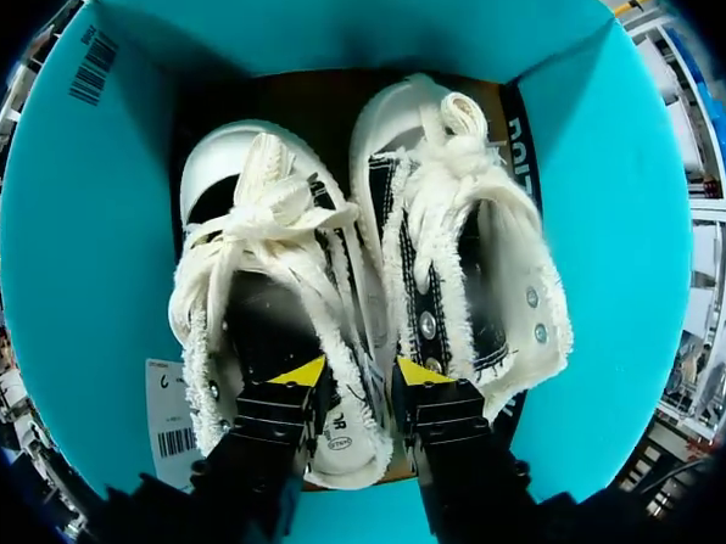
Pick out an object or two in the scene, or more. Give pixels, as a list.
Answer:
- shoebox (82,224)
- barcode tag (173,418)

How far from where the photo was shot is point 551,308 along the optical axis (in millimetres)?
88

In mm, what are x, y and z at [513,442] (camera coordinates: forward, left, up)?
(181, -149, -170)

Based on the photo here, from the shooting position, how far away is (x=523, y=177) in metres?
0.169

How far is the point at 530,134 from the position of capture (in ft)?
0.493

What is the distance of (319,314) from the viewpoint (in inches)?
3.61

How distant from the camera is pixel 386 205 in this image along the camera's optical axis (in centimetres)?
12.0

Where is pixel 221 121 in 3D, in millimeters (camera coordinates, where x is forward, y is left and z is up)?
(148, 108, 114)

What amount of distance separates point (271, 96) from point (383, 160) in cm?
11.2

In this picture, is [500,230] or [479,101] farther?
[479,101]

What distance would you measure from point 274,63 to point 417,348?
20.2 centimetres

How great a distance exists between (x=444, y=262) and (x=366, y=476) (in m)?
0.174

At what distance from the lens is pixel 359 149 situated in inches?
5.22

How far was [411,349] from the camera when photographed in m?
0.110

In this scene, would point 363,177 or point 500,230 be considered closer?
point 500,230

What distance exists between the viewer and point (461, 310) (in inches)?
3.50

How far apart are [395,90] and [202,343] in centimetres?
15.4

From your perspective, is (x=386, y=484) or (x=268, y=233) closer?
(x=268, y=233)
